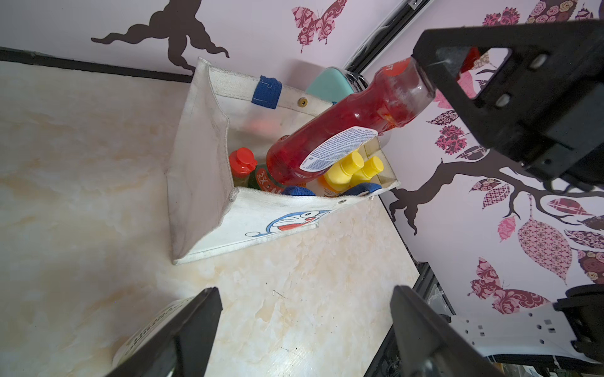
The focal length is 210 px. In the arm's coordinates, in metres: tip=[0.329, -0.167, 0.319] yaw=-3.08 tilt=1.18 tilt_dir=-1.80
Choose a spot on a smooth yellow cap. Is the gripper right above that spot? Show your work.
Smooth yellow cap: pixel (372, 169)
Spot straight below the gripper: (180, 328)
Gap right in the picture ≈ 0.191 m
Gap up in the picture ≈ 0.204 m
Picture right, in the arm's axes = (cos(yaw), sin(yaw)) = (cos(-3.08), sin(-3.08)) = (-0.998, -0.062)
Picture up, in the arm's axes = (-sin(yaw), cos(yaw)) = (0.062, -0.998)
Move = gap right × picture right + gap up × picture up = 0.191 × (-0.998, -0.062) + 0.204 × (0.062, -0.998) = (-0.178, -0.215) m
Goal = tip + move = (0.329, -0.167) + (-0.178, -0.215) = (0.151, -0.382) m
Distance to move = √((-0.178)² + (-0.215)²) = 0.279 m
Lined up (within 0.02 m)? 0.279 ≥ 0.02, so no
